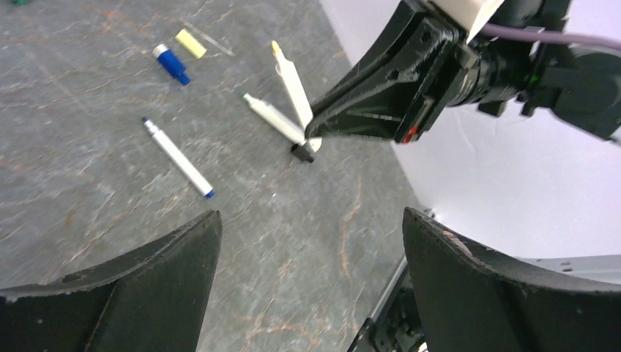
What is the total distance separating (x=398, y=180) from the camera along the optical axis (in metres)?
0.639

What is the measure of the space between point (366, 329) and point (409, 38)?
33.2cm

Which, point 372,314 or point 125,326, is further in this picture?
point 372,314

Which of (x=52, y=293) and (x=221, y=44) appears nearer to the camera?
(x=52, y=293)

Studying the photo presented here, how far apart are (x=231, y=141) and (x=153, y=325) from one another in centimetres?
26.6

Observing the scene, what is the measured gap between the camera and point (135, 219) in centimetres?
23.4

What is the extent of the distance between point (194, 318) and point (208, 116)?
24.5 centimetres

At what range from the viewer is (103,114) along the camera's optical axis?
24.4 cm

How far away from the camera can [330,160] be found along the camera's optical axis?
1.543ft

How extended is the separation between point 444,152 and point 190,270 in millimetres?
643

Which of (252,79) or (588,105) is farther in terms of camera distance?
(252,79)

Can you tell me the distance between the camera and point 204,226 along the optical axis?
0.125 m

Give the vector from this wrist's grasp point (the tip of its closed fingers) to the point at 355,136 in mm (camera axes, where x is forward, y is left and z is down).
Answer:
(121, -36, -53)

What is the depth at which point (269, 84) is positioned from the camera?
1.384ft

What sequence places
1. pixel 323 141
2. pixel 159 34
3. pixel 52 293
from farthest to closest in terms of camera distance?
pixel 323 141, pixel 159 34, pixel 52 293

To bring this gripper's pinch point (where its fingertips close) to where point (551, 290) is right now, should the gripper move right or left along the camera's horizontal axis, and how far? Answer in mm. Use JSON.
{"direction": "right", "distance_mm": 44}

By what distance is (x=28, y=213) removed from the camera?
19.0cm

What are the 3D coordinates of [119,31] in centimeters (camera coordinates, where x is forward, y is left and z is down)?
(27.9, 17.4, -13.0)

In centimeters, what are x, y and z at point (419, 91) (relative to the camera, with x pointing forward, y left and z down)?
(24.1, -8.0, -6.5)

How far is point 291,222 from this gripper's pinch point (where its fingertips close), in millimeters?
214

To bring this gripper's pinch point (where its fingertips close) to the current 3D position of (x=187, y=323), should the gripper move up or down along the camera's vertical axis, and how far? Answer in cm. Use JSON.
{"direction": "down", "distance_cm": 3.2}

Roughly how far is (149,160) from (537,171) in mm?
649

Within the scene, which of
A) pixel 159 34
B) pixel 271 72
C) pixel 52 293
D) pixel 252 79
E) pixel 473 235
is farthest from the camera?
pixel 473 235

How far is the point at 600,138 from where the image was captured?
0.254m

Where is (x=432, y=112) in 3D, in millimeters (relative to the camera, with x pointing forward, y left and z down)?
(252, -93, -51)

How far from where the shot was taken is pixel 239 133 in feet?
1.142

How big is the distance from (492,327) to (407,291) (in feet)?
1.392
